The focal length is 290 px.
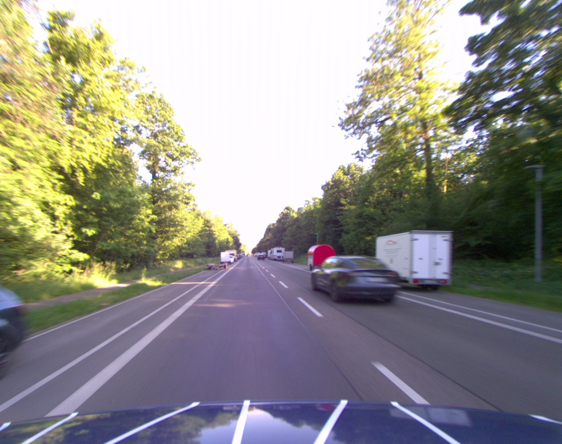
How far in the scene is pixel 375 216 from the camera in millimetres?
38784

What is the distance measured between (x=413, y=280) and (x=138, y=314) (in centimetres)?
731

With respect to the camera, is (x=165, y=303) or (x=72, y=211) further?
(x=72, y=211)

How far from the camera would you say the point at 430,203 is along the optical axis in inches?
795

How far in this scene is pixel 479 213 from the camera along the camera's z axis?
70.6 feet

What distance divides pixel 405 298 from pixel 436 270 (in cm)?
617

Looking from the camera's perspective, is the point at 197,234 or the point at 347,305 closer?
the point at 347,305

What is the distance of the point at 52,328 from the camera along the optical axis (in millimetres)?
6349

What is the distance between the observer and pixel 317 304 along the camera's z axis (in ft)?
29.9

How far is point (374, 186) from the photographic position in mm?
39954

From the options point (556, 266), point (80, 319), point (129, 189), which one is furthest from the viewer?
point (129, 189)

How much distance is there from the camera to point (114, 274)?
1787 centimetres

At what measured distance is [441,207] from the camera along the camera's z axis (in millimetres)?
20553

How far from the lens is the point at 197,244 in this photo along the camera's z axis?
172 feet

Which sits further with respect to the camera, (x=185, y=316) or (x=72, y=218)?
(x=72, y=218)

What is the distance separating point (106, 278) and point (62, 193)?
6581 mm

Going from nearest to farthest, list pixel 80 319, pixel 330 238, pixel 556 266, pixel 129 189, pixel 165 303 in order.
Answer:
pixel 80 319 → pixel 165 303 → pixel 556 266 → pixel 129 189 → pixel 330 238

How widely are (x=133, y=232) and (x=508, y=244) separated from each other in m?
29.1

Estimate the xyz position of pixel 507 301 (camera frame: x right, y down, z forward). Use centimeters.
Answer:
(742, 273, 1030)

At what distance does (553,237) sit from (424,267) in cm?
869

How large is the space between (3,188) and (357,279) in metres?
15.1

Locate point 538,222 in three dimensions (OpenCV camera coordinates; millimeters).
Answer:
(13307, 187, 17008)

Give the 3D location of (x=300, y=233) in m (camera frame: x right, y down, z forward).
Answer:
(4.16, 3.38, 74.24)
